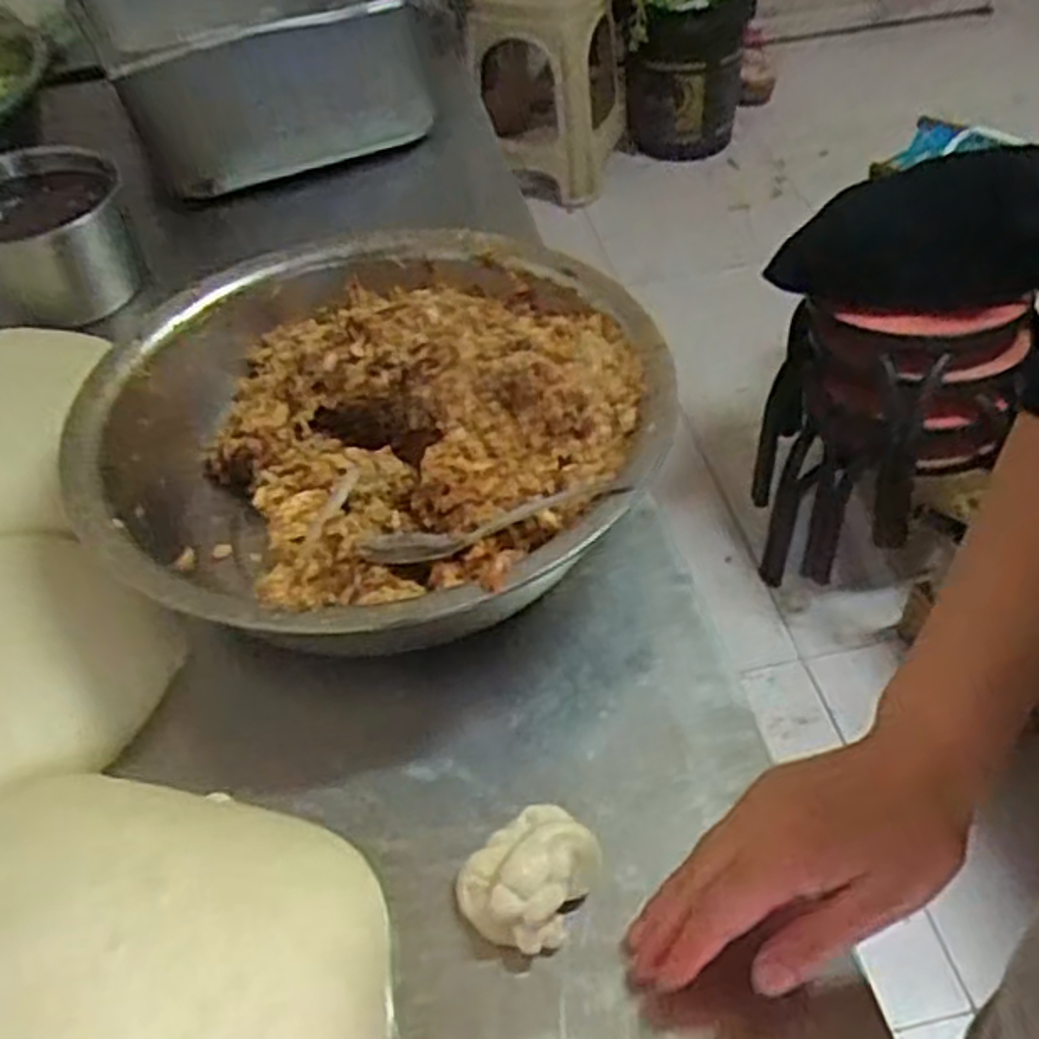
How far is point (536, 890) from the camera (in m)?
0.455
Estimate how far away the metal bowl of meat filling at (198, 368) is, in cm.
62.2
